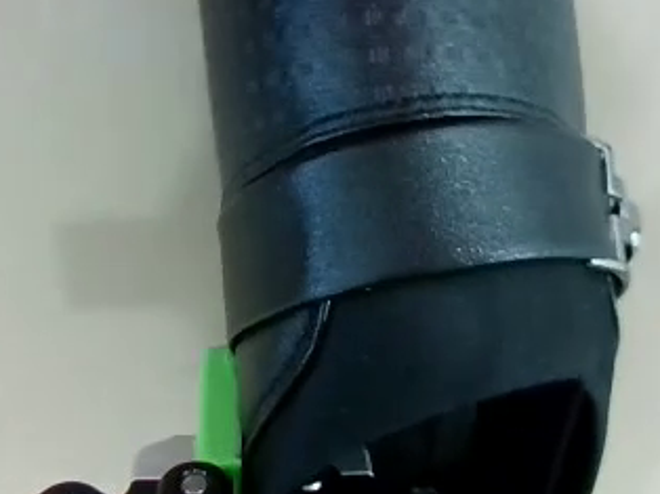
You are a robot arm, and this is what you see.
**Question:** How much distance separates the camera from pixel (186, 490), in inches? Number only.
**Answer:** 4.1

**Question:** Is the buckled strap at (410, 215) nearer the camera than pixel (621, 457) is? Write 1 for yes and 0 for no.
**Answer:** 1

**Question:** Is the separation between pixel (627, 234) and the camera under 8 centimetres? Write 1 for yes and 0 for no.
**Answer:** 0

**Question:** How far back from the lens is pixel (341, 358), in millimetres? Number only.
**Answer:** 102

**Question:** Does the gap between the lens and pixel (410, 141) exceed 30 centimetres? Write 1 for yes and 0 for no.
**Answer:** 0

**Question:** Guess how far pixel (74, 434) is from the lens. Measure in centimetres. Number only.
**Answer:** 22.4

